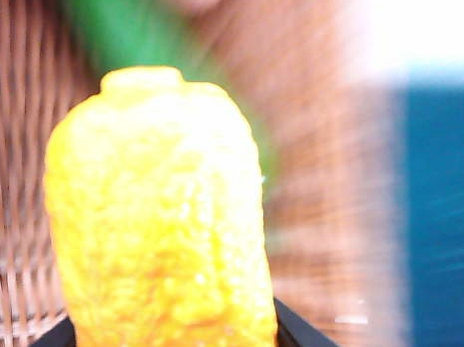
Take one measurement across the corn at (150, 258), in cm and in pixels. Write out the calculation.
Actual size ≈ 4.1 cm
Endpoints: (59, 267), (264, 247)
Apparent size = √((264 - 59)² + (267 - 247)²) = 206 px
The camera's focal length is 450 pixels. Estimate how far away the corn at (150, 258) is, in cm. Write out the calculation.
Distance = focal length × actual size / apparent size = 450 × 4.1 / 206 = 9.0 cm
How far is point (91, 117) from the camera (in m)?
0.09
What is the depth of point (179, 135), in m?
0.08
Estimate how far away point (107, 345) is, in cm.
8.4
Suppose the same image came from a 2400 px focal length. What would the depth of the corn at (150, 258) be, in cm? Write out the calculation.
Distance = focal length × actual size / apparent size = 2400 × 4.1 / 206 = 47.8 cm
